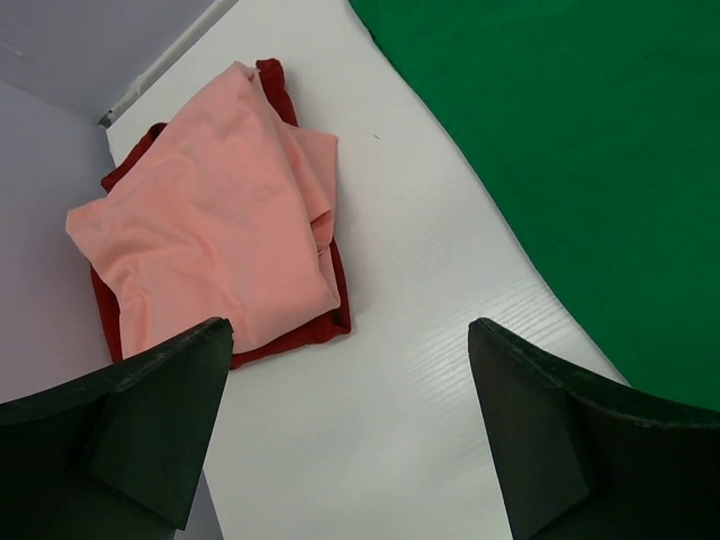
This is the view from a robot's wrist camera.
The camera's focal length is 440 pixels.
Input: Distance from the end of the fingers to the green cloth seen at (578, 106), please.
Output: 24.9 centimetres.
